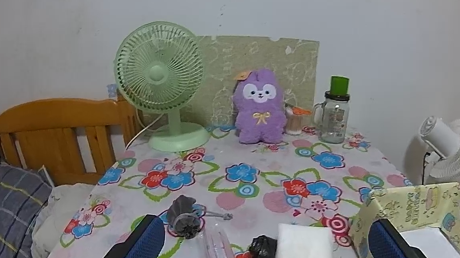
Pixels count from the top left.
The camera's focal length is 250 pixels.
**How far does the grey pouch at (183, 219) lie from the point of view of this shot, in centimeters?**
Around 33.3 cm.

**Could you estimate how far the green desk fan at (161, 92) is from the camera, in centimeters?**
Around 50.2 cm.

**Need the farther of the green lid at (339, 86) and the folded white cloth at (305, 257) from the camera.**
The green lid.

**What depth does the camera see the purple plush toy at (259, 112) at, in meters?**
Around 0.650 m.

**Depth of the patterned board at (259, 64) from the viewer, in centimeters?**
Around 71.9 cm.

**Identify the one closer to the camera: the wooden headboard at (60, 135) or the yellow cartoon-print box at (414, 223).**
The yellow cartoon-print box.

